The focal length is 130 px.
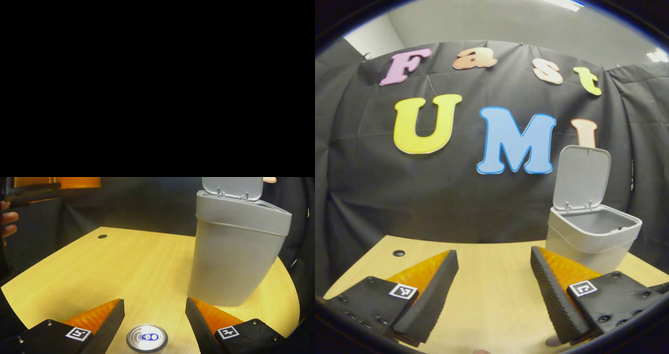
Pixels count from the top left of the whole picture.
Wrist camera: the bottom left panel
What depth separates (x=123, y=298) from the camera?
0.326m

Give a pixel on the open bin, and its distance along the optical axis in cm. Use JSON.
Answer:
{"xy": [236, 259], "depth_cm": 21.0}

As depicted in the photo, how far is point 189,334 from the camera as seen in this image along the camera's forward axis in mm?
247

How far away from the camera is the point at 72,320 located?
8.8 cm

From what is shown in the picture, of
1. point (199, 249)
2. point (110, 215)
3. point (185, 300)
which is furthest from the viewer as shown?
point (110, 215)

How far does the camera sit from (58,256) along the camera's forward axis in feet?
1.488

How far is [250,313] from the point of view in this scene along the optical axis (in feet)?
0.883

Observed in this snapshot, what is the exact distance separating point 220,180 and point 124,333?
495mm

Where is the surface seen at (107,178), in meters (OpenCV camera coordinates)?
(-0.277, -0.523, 0.519)

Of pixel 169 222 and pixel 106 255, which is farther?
pixel 169 222

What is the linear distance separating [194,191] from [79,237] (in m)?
0.780

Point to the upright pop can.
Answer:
(147, 338)

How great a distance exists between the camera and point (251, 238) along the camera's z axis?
0.171m

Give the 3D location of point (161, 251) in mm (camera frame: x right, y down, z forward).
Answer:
(15, -62, 511)

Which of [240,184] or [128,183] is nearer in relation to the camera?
[240,184]

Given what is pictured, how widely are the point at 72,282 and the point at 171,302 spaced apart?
0.307m

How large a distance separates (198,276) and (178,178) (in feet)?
1.625

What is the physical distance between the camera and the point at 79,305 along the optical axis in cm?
29.0

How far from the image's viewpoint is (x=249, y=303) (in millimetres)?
297

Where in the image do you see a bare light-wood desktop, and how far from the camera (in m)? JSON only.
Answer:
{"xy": [125, 267], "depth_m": 0.429}
